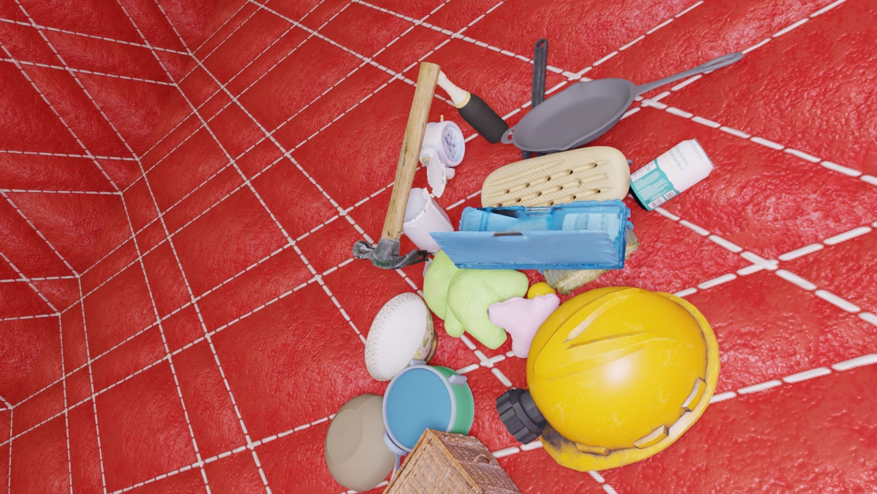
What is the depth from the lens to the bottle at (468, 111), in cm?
105.9
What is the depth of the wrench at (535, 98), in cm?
107.9
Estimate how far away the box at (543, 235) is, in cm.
80.4
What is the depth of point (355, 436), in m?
0.966
